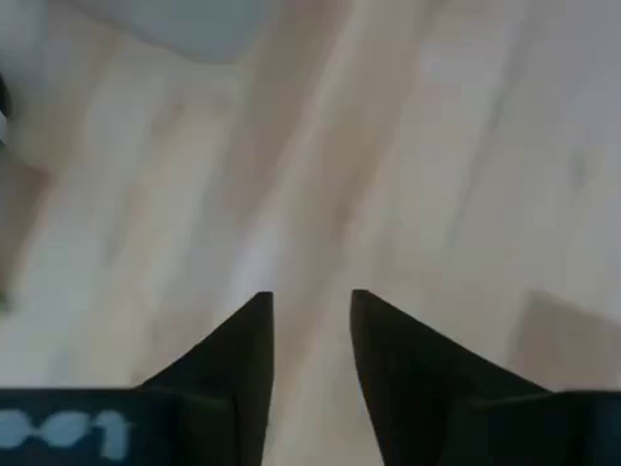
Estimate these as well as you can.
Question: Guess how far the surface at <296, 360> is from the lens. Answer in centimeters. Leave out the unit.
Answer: 21.1

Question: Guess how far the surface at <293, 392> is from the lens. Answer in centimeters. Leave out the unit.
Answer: 20.9

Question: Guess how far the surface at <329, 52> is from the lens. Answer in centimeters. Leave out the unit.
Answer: 22.6

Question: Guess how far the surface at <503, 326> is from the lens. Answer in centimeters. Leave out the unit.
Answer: 20.1

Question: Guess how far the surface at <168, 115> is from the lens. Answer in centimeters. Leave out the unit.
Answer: 23.2

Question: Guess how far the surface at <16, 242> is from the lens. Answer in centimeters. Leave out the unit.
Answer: 23.5

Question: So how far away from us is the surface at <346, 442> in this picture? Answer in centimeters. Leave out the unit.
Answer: 20.4

